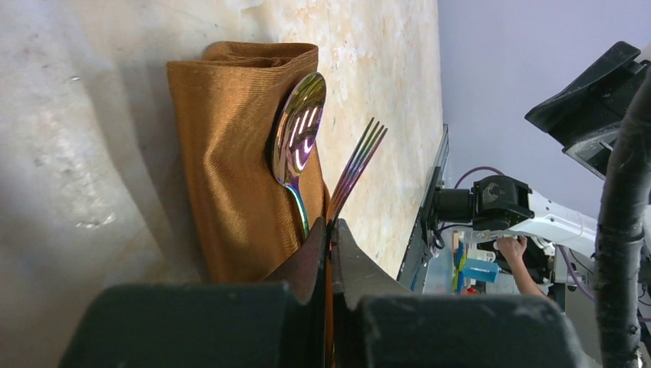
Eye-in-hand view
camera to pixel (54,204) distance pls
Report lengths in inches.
3.2 inches.

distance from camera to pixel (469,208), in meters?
0.568 meters.

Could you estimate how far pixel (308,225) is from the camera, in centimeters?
17.4 centimeters.

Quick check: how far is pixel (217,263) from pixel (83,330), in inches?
3.5 inches.

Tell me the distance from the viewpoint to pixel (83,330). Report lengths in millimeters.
31 millimeters.

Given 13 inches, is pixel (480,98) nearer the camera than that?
No.

